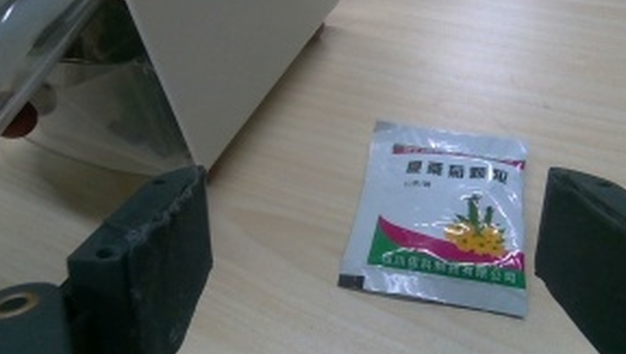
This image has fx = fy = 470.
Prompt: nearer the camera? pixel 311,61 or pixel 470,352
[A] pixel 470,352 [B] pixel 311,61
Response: A

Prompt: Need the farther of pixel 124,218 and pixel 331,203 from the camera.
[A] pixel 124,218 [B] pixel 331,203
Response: B

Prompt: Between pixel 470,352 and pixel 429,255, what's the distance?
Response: 4 centimetres

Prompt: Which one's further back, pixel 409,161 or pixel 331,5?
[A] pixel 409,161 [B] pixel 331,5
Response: B

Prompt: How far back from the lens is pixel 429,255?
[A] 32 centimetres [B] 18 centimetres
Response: B

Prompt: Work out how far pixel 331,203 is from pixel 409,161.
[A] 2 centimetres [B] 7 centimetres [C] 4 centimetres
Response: C

